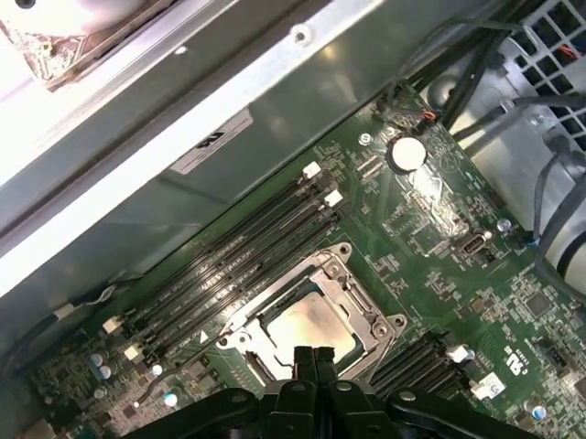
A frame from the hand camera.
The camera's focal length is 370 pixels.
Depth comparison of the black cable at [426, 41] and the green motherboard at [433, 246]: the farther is the green motherboard.
